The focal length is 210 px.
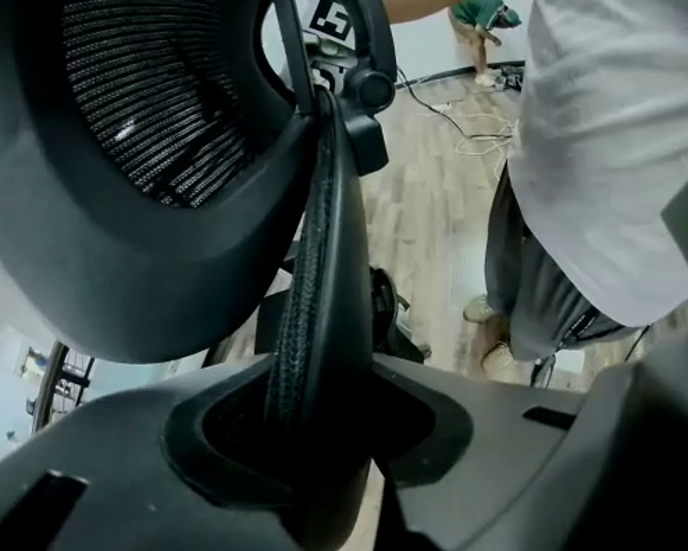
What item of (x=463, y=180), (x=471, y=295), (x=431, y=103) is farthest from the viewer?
(x=431, y=103)

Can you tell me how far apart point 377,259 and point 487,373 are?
103.1cm

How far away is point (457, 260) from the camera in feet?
4.454

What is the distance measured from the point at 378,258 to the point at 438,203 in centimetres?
68.9

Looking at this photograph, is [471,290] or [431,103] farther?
[431,103]

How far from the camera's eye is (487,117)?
187.1 cm

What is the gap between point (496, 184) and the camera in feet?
4.857

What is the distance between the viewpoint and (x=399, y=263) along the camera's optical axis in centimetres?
152.4

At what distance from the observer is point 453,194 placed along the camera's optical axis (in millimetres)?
1612

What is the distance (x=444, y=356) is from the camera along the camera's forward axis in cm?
112.7

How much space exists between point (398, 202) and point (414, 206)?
168mm

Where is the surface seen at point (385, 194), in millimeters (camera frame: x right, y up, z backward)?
(415, 774, -1927)

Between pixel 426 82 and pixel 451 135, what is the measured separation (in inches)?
85.45

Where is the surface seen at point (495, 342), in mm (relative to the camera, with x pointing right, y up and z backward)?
(839, -382, -1046)

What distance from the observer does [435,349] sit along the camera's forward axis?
1162mm

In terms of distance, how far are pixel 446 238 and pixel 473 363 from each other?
85.0 centimetres

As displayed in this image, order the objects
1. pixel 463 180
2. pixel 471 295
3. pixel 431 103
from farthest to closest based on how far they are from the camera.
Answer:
1. pixel 431 103
2. pixel 463 180
3. pixel 471 295

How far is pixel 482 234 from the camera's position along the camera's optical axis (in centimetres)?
136.0

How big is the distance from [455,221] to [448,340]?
2.857 ft

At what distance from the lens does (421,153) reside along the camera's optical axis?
201.2 cm

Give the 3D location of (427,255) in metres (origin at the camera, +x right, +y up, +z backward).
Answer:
(0.596, 0.136, -1.469)

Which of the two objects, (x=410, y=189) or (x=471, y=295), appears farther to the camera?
(x=410, y=189)

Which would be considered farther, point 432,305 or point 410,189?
point 410,189
